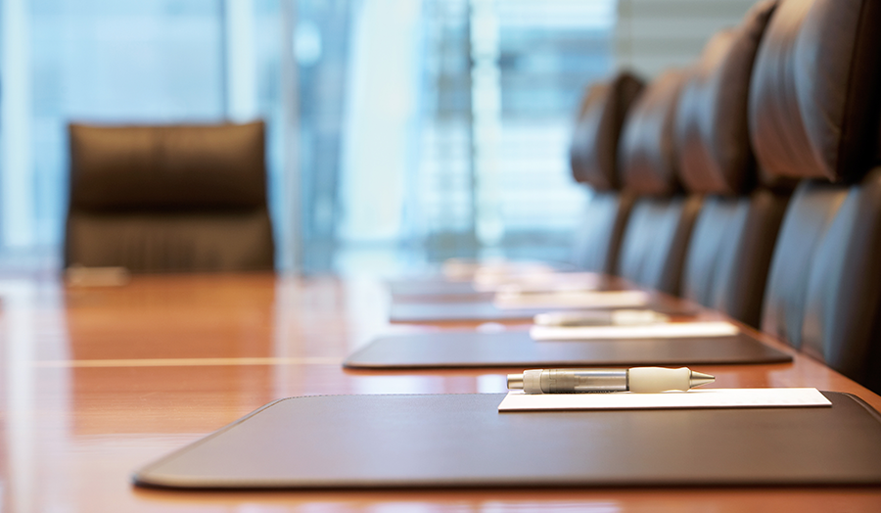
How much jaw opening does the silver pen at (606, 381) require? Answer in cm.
Something like 1.5 cm.
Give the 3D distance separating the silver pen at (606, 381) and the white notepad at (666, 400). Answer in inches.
Best guess: 2.1 in.
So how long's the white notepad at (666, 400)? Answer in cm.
I'd put the white notepad at (666, 400) at 22.7 cm.
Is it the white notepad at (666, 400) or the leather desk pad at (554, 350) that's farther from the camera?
The farther one is the leather desk pad.
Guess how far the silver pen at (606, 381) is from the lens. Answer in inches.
Depth: 39.5 in.
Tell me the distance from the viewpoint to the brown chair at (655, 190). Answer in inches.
It's roughly 112.6 in from the lens.
